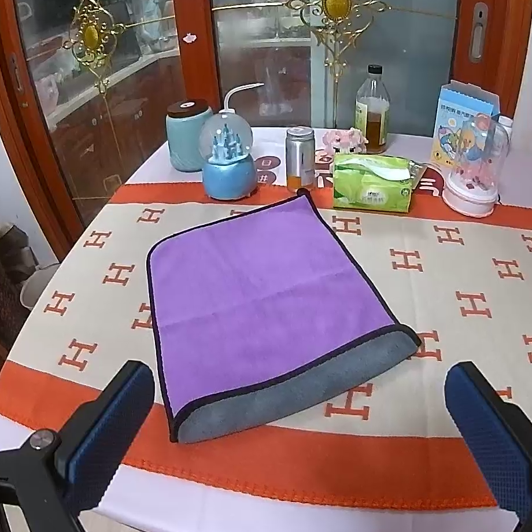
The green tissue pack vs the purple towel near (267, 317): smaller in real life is the green tissue pack.
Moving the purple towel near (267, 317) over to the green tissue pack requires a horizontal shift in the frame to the right.
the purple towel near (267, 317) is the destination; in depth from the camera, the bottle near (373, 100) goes closer
